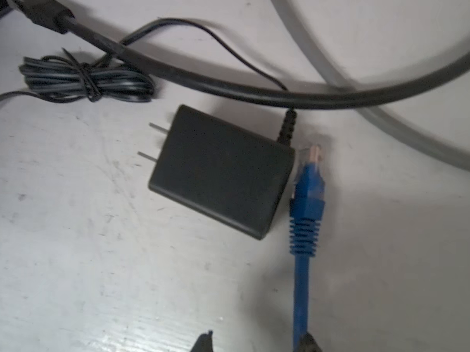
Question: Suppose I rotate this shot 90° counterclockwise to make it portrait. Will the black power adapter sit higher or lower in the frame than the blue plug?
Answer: lower

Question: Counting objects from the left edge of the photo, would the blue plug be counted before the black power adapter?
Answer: no

